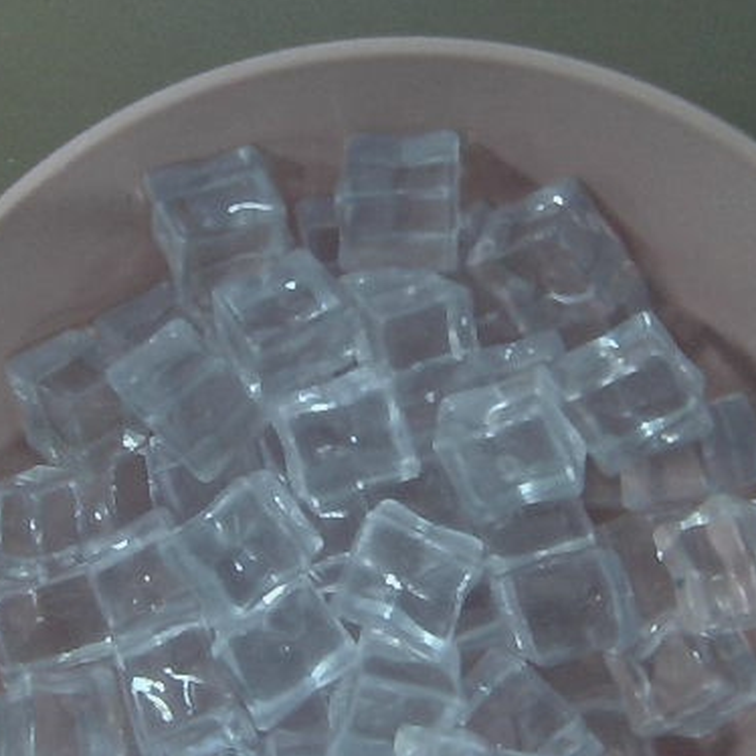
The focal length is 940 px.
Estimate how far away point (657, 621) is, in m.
0.197
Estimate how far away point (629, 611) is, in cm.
19.7
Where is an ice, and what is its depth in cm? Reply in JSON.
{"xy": [401, 180], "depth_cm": 18.6}
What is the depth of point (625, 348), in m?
0.186
